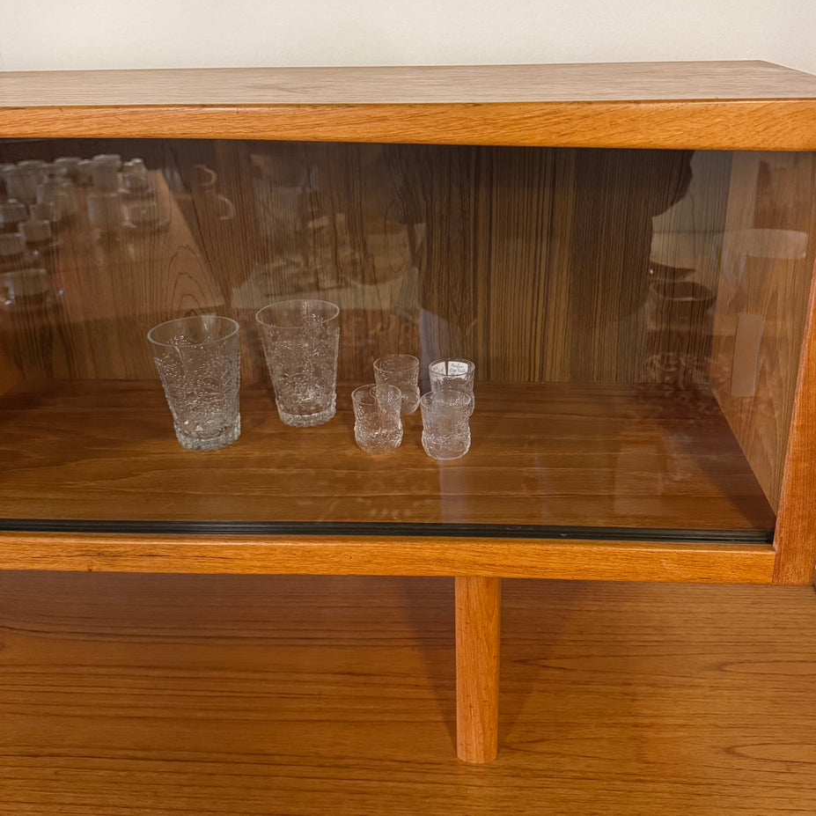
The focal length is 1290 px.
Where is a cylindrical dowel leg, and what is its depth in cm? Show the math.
Pixel: (478, 668)
Opposite edges: (476, 762), (478, 577)
Span in pixels = √((478 - 476)² + (762 - 577)²) = 185 px
Physical span ≈ 15.8 cm
Distance from the camera = focal length · physical span / span in pixels = 1290 · 15.8 / 185 = 110.2 cm
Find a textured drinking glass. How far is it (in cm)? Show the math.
Pixel: (201, 378)
Opposite edges: (190, 316), (213, 449)
Span in pixels = √((213 - 190)² + (449 - 316)²) = 135 px
Physical span ≈ 11.9 cm
Distance from the camera = focal length · physical span / span in pixels = 1290 · 11.9 / 135 = 113.7 cm
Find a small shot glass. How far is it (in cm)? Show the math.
Pixel: (377, 417)
Opposite edges: (376, 384), (378, 452)
Span in pixels = √((378 - 376)² + (452 - 384)²) = 68 px
Physical span ≈ 6.0 cm
Distance from the camera = focal length · physical span / span in pixels = 1290 · 6.0 / 68 = 113.8 cm
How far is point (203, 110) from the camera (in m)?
0.936
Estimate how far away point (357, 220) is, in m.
1.107
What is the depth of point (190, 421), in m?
1.133
